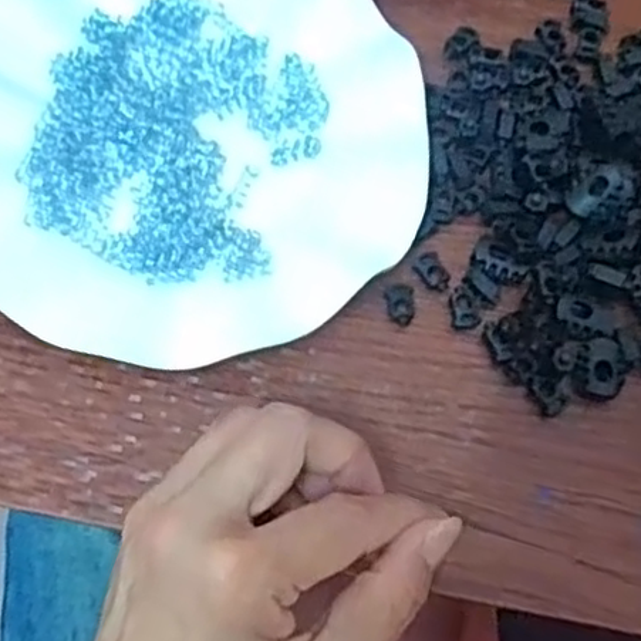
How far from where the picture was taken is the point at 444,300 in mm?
332

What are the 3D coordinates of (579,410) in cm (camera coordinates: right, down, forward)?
(9.4, 3.3, 32.1)

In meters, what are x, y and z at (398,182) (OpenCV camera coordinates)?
(0.029, -0.051, 0.323)

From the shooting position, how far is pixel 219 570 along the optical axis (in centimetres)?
22.3

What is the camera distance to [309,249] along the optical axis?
0.322 metres

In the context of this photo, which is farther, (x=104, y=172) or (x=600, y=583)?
(x=104, y=172)

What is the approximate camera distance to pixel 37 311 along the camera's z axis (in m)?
0.304

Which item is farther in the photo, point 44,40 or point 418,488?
point 44,40

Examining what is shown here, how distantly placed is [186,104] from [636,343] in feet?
0.637

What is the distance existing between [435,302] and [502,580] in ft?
0.338

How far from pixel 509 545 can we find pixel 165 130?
201 millimetres

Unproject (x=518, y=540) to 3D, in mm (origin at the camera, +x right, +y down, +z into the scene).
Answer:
(68, 76, 301)

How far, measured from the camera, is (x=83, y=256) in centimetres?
31.8

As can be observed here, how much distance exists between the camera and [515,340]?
0.319 meters

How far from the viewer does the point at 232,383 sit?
321 millimetres

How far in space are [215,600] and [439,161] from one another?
0.193 m

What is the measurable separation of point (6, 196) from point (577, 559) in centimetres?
24.2

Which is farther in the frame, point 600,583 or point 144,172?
point 144,172

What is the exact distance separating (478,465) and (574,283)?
7.7cm

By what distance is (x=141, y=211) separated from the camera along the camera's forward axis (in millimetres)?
327

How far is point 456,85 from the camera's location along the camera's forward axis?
353mm
